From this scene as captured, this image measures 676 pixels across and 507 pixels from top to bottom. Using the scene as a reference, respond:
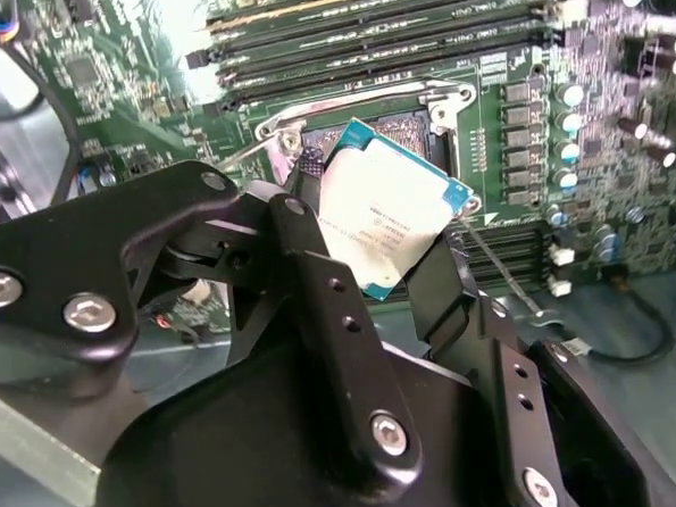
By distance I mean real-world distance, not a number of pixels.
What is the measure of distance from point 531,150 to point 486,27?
0.06 m

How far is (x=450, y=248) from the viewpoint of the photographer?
14.2 cm

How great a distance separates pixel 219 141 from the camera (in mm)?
219

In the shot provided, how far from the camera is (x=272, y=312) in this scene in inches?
3.62

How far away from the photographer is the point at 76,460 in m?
0.06

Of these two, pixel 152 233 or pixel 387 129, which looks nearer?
pixel 152 233

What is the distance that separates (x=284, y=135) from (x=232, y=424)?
0.17m

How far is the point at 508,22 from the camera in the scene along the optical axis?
0.18 meters

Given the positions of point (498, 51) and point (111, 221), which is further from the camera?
point (498, 51)

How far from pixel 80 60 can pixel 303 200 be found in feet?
0.51

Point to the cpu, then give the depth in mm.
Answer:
(386, 210), 144 mm

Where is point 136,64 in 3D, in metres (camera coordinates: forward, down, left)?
(0.201, -0.085, 0.090)

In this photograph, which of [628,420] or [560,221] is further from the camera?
[560,221]

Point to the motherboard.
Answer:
(166, 17)

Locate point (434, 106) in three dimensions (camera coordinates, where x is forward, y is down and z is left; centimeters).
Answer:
(19.9, -6.5, -4.3)

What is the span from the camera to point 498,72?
0.20m

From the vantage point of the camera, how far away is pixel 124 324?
0.06m

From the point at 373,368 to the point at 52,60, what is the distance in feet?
0.71

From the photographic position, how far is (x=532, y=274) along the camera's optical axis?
24.8 centimetres
